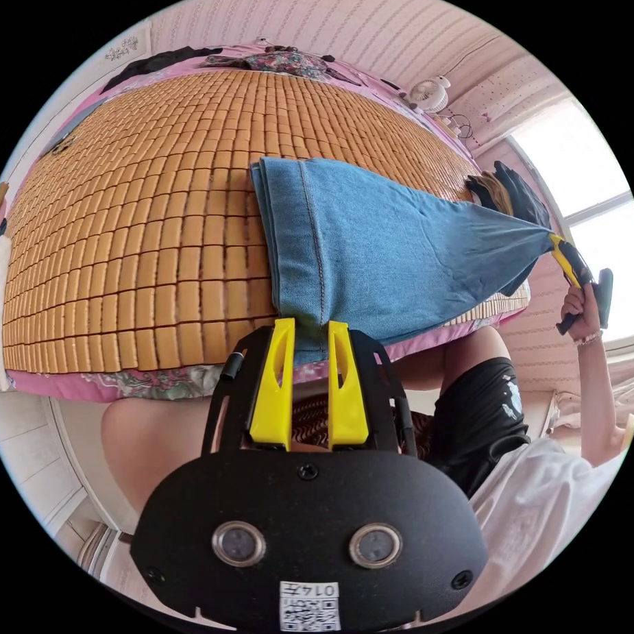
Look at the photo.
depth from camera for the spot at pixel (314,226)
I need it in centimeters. Approx. 16.0 centimeters
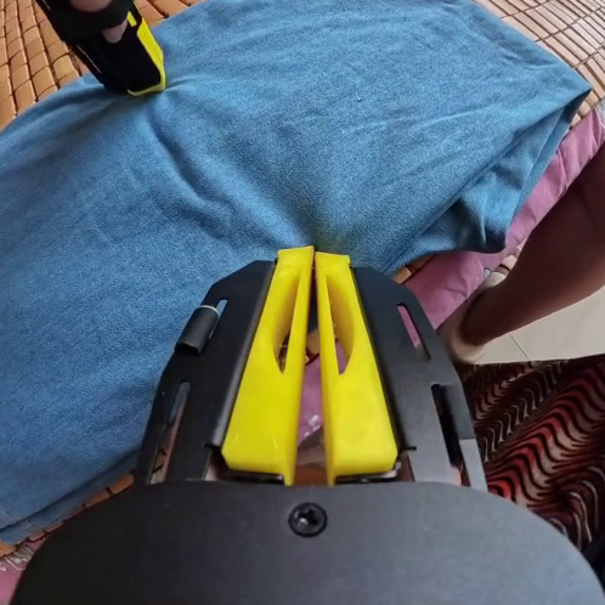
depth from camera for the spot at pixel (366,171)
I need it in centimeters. Approx. 16.4 centimeters
